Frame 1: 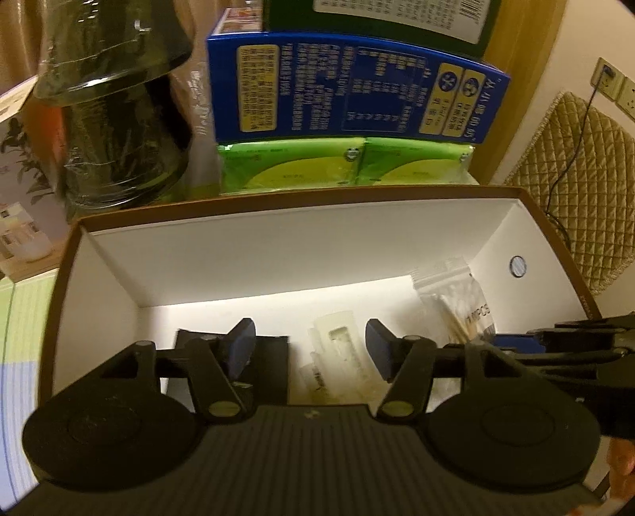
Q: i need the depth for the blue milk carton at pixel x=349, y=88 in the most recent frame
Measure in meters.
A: Its depth is about 0.208 meters.
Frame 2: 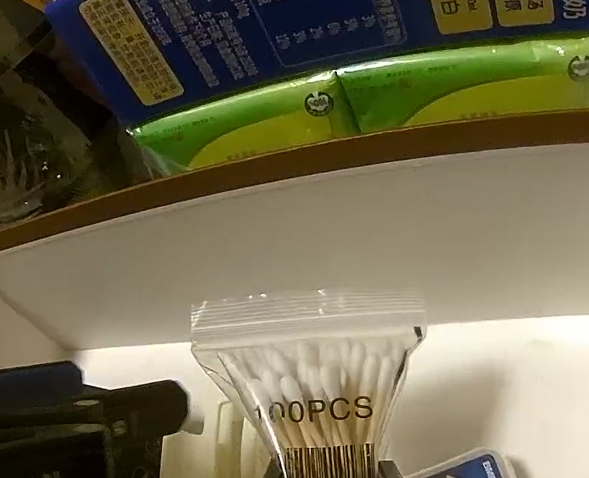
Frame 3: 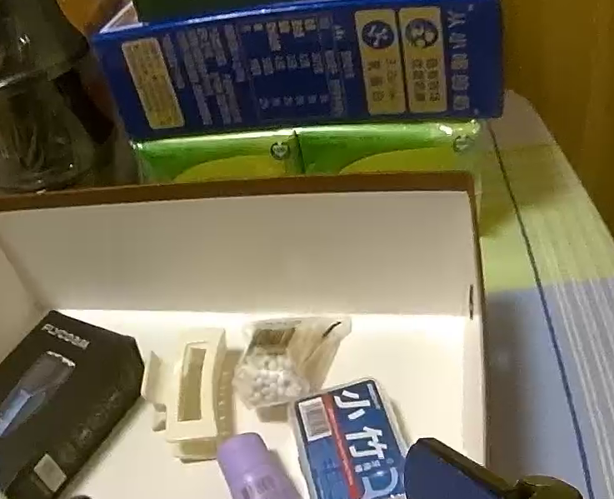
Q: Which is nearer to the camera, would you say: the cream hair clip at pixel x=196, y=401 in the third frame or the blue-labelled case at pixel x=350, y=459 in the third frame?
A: The blue-labelled case, by the look of it.
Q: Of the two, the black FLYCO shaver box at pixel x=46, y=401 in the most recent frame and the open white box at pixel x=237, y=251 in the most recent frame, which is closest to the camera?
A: The black FLYCO shaver box, it seems.
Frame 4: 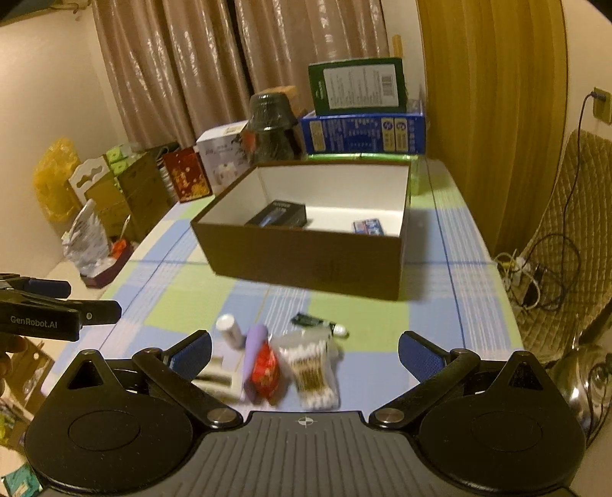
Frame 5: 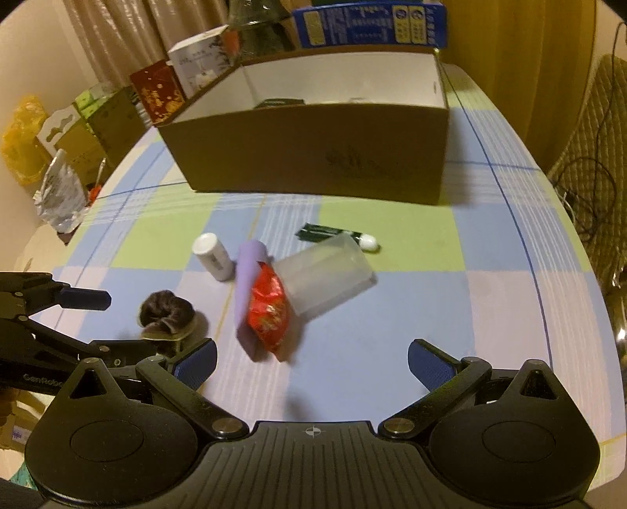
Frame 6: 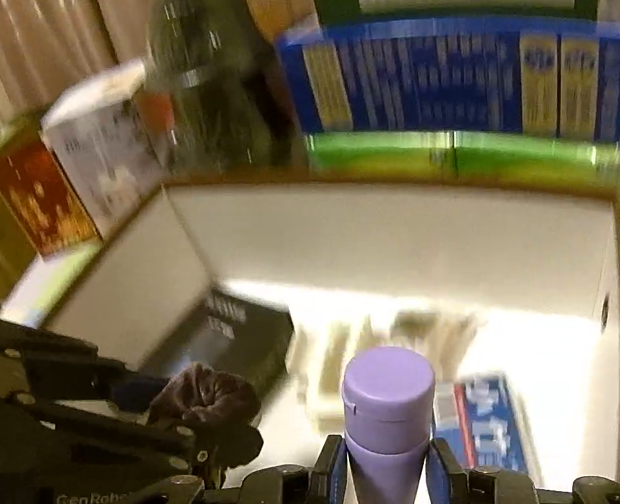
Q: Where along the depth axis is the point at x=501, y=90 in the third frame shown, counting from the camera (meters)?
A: Looks like 0.403 meters.
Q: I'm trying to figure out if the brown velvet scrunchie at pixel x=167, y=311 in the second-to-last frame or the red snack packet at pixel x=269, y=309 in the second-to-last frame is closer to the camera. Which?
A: I'd say the red snack packet.
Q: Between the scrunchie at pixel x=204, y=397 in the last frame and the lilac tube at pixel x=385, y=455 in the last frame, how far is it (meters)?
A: Approximately 0.118 meters.
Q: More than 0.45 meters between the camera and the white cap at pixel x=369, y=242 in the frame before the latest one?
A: nope
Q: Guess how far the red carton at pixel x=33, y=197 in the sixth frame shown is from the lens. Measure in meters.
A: I'd say 0.536 meters.
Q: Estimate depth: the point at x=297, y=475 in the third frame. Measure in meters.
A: About 0.344 meters from the camera.
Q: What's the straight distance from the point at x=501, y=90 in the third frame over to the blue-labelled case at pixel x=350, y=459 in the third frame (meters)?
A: It comes to 0.259 meters.
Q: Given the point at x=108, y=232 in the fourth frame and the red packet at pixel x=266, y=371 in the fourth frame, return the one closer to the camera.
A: Going with the red packet at pixel x=266, y=371 in the fourth frame.
